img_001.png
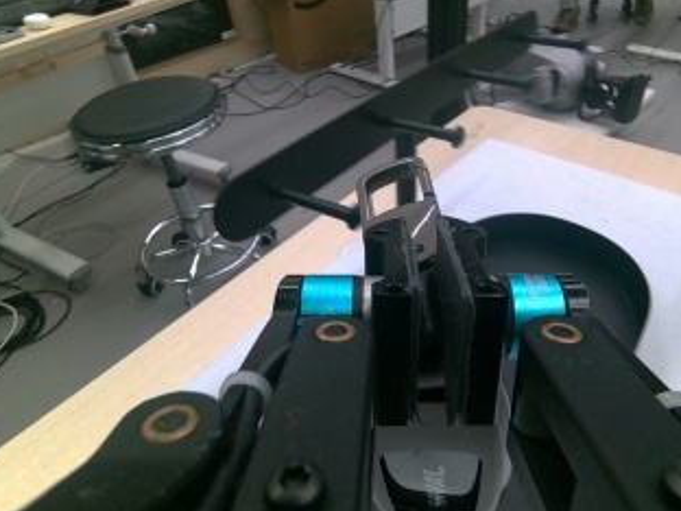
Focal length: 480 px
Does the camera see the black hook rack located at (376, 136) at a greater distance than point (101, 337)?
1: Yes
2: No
2
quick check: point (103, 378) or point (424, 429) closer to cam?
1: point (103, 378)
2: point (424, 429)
2
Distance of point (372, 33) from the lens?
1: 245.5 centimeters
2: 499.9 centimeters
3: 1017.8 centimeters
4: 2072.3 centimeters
1
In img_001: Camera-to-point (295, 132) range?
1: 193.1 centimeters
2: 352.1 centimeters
1
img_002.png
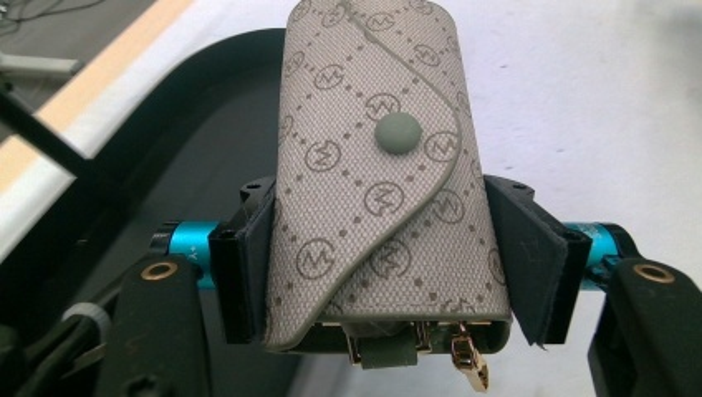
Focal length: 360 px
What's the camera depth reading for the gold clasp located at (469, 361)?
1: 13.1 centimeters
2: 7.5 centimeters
2
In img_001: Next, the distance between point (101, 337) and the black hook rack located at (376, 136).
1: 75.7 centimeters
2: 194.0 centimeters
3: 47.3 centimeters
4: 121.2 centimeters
4
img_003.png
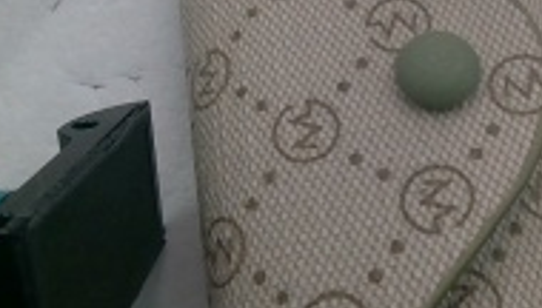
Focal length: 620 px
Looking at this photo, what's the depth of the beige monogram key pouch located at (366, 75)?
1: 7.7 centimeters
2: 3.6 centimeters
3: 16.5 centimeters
1
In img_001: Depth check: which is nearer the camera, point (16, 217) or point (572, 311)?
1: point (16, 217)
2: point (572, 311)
2
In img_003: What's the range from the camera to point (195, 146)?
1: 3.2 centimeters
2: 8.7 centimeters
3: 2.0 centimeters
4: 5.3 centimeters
2
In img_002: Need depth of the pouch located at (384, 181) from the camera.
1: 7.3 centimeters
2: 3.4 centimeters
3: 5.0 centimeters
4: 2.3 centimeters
1
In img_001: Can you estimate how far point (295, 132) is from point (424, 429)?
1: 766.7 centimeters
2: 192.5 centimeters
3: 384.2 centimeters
2
